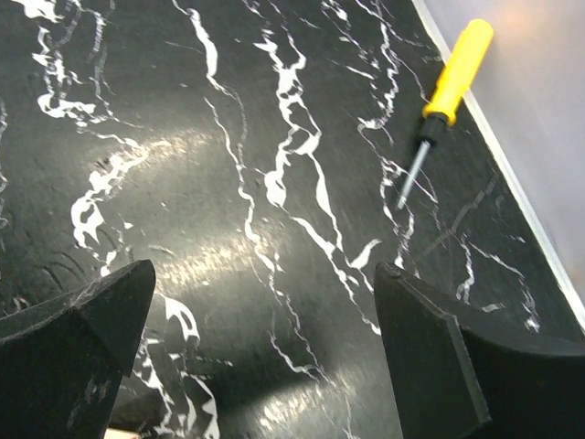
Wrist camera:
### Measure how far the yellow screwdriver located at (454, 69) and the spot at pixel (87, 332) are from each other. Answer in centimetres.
The distance is about 25.2 cm.

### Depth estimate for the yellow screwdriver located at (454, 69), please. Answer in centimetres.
25.4 cm, roughly.

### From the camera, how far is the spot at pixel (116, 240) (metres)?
Estimated at 0.214 m.

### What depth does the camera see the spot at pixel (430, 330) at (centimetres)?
Somewhere near 9.6 cm.

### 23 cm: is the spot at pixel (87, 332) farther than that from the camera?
no

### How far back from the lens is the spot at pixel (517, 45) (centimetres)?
Depth: 24.7 cm.

